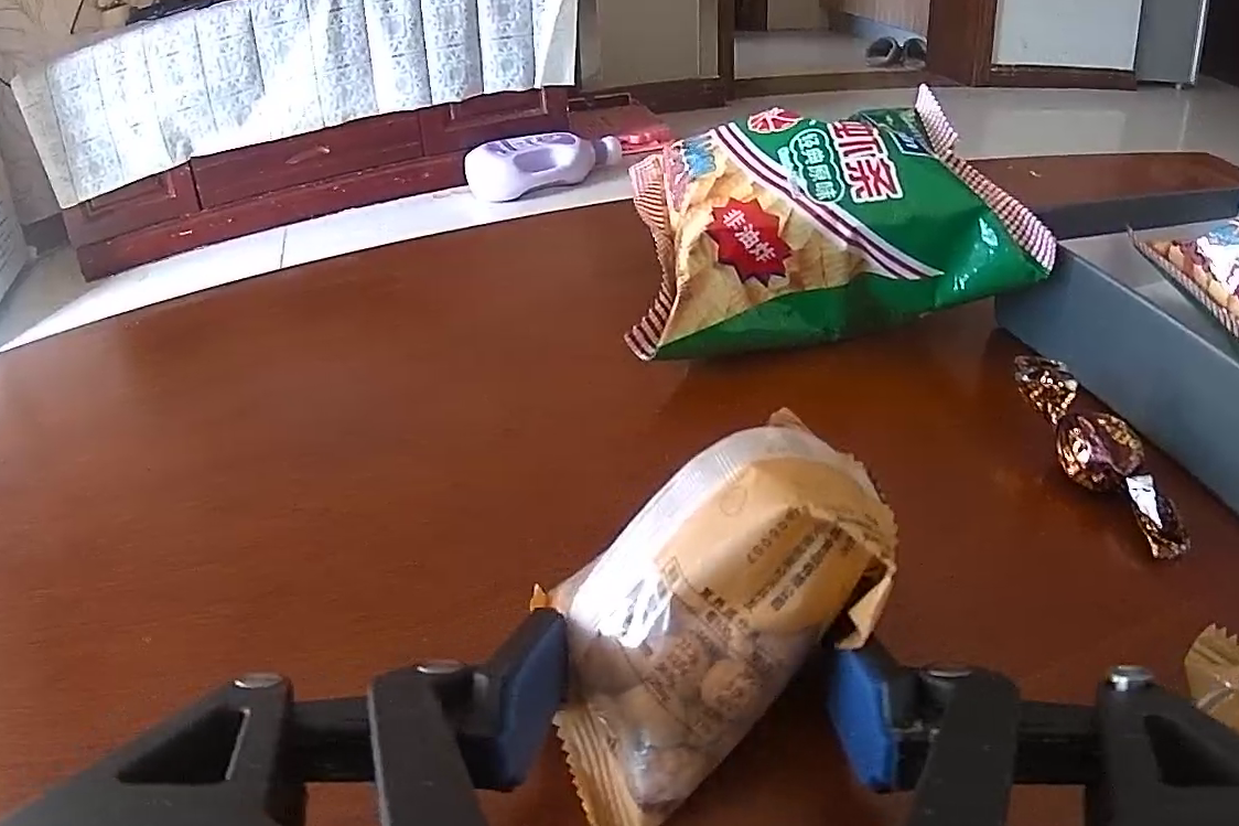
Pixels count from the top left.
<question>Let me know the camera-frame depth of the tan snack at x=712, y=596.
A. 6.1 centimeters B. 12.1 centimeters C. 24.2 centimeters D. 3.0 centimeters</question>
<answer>B. 12.1 centimeters</answer>
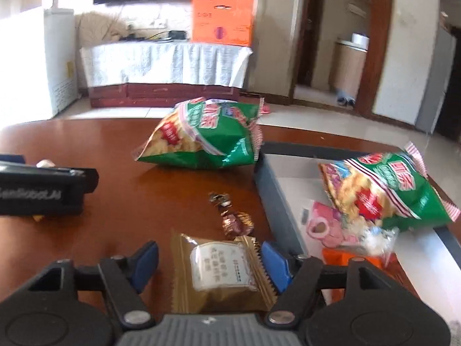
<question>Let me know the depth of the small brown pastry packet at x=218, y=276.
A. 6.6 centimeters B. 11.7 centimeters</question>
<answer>B. 11.7 centimeters</answer>
